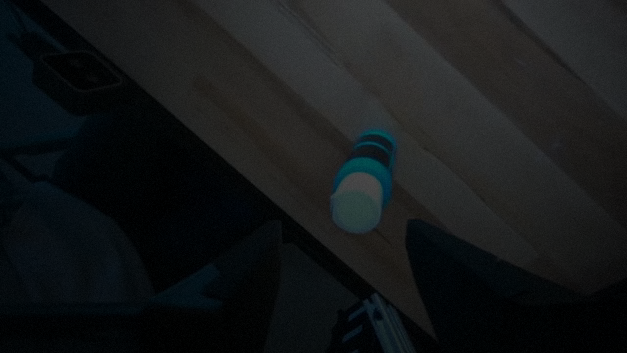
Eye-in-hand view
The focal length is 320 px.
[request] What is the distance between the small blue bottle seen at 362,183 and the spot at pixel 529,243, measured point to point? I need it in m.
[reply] 0.168
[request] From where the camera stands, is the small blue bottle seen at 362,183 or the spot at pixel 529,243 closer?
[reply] small blue bottle seen at 362,183
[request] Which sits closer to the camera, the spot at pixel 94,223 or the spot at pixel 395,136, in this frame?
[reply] spot at pixel 395,136
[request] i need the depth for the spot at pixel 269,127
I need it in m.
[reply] 0.266
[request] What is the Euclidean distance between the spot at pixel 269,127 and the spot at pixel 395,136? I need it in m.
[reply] 0.103
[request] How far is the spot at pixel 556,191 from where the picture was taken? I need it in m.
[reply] 0.223
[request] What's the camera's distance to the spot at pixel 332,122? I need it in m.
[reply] 0.249
